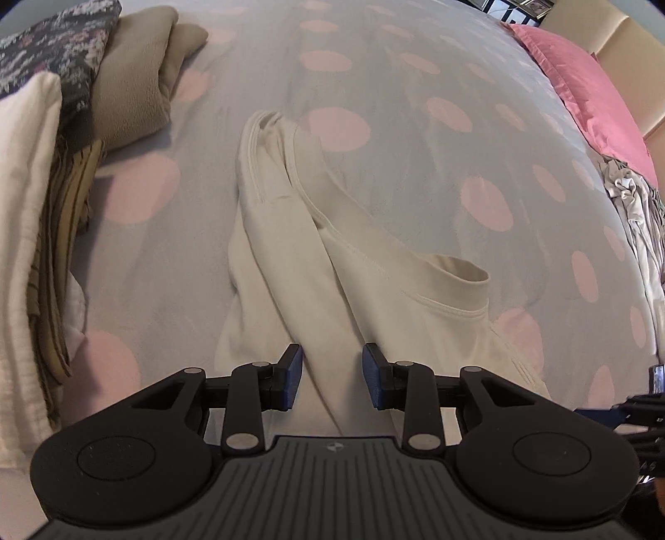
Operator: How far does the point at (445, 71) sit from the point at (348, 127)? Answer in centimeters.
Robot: 28.5
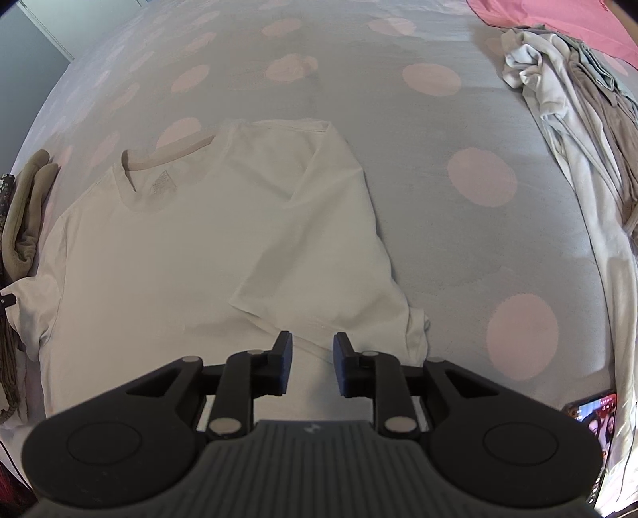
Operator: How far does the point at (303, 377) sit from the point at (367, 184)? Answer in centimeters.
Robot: 16.5
